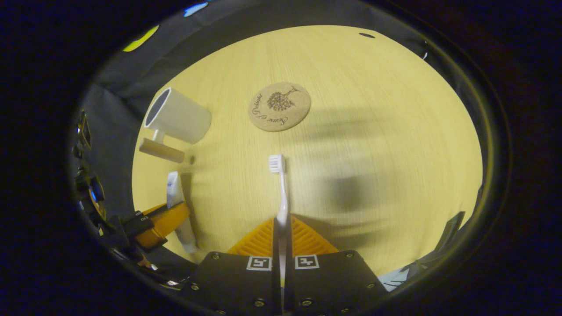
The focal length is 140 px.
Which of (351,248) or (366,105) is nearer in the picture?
(351,248)

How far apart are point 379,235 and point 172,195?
271mm

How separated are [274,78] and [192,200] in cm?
26.0

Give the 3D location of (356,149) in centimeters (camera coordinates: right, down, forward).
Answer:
(8.3, -1.5, 14.1)

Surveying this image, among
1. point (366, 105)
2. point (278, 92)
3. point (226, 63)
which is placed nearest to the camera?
point (366, 105)

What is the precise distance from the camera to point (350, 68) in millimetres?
165

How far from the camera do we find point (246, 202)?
16.0 centimetres

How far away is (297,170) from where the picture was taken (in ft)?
0.504

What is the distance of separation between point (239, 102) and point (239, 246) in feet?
0.709

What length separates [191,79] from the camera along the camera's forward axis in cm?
30.2

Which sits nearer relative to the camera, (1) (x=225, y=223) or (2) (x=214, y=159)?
(1) (x=225, y=223)

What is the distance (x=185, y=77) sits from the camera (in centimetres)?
32.7

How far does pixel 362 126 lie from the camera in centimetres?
14.4

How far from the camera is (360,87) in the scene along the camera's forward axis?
15.3 cm

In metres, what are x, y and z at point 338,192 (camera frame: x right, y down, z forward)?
(0.059, 0.036, 0.137)

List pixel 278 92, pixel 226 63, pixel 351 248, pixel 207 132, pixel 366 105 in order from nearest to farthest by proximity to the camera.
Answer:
1. pixel 351 248
2. pixel 366 105
3. pixel 278 92
4. pixel 207 132
5. pixel 226 63

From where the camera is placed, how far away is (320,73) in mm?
175

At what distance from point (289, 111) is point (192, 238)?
0.844 feet

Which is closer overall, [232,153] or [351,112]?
[351,112]

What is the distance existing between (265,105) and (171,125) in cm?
13.3

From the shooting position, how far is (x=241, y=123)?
18.8 cm

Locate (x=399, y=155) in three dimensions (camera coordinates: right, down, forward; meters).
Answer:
(0.139, -0.008, 0.124)

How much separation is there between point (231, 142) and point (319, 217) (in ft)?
0.505
